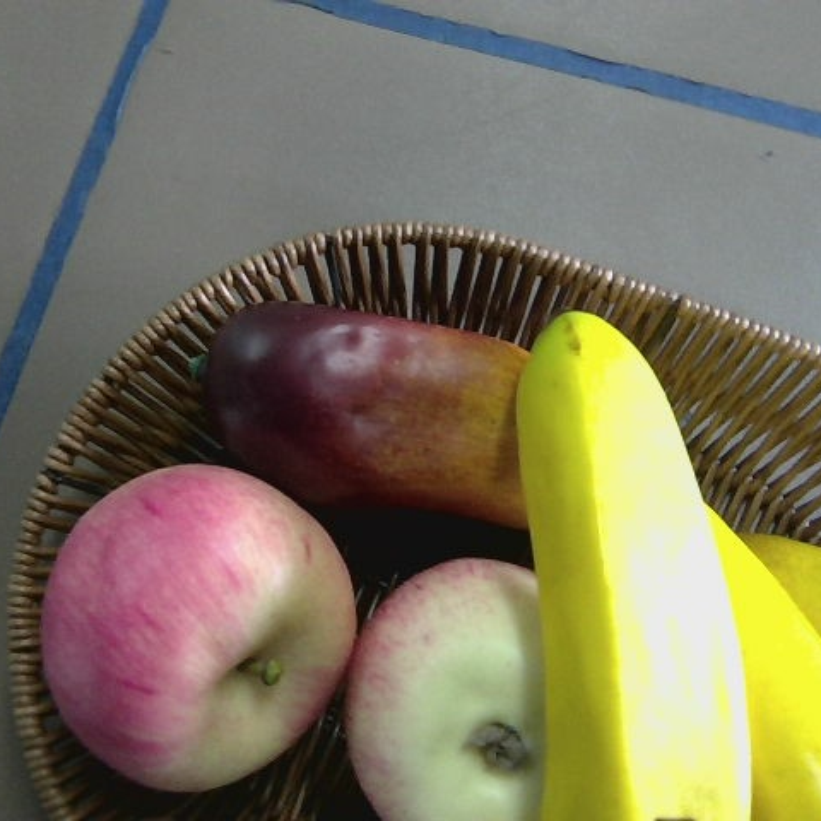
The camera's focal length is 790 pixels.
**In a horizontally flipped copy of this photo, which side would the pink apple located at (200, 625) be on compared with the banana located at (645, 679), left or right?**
right

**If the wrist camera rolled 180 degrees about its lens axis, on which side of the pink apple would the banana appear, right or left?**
left

